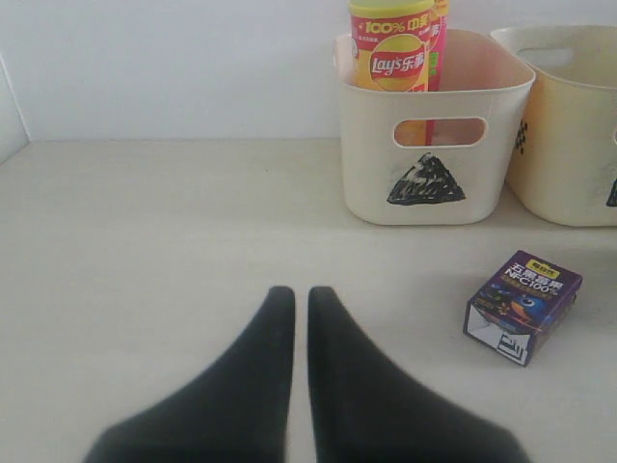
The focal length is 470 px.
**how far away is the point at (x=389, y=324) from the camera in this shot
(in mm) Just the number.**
372

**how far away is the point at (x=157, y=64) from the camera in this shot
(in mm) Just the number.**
645

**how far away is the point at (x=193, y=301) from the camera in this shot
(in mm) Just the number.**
403

